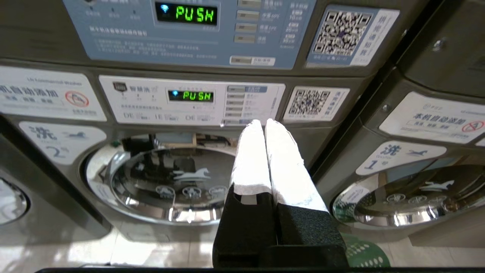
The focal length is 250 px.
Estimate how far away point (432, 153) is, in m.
0.551
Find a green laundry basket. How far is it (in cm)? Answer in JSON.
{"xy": [366, 255], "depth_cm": 99.3}
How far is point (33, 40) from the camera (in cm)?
30.4
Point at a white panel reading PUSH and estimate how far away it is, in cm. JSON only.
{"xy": [149, 101], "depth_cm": 39.4}
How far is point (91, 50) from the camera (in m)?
0.317
